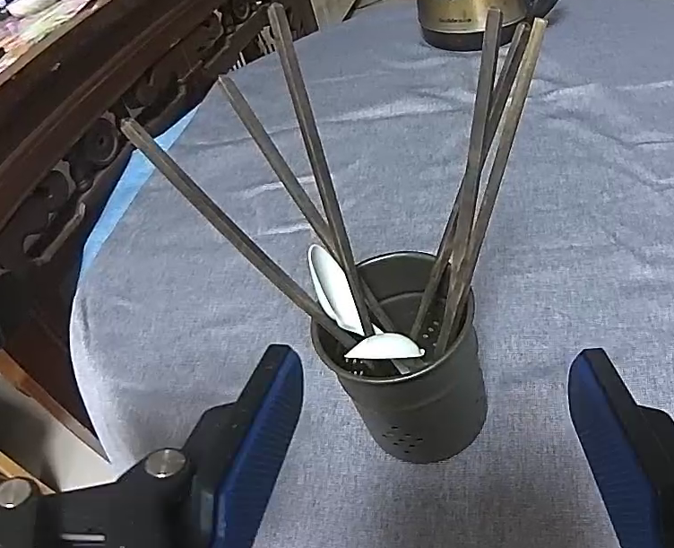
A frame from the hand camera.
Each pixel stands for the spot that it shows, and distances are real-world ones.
**What's the as-the-crow-flies distance from the spot at pixel x=152, y=244 to the spot at pixel x=446, y=409? Don't use digits.**
Fifteen inches

**Can you tell if the spot at pixel x=33, y=149 is more than 29 inches away from the camera? Return a boolean.**
False

**Camera-to-spot at pixel x=136, y=423 range? Don't use digits.**
Fifteen inches

**Camera distance of the spot at pixel x=446, y=409? Don't use digits.**
Eleven inches

**Who is nearer to the camera, the spot at pixel x=185, y=104 or the spot at pixel x=381, y=432?**
The spot at pixel x=381, y=432

**Compute the depth of the spot at pixel x=333, y=328 in camera coordinates. Don't use digits.**
Eleven inches

